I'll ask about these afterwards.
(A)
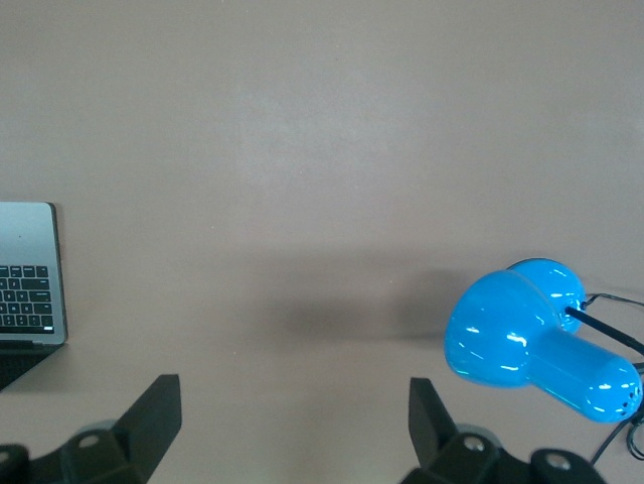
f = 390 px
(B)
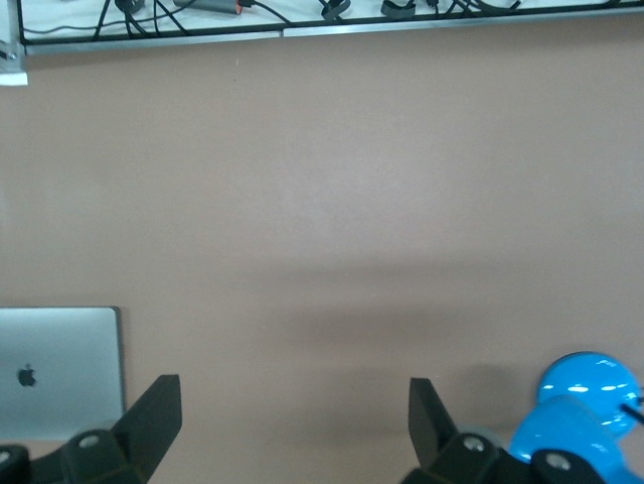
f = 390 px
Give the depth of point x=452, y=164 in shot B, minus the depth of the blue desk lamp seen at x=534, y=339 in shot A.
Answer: 23.4 cm
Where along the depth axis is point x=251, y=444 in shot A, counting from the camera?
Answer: 60.8 cm
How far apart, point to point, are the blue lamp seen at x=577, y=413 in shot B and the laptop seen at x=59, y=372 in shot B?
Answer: 69.7 cm
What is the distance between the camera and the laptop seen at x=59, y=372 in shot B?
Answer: 60.3 cm
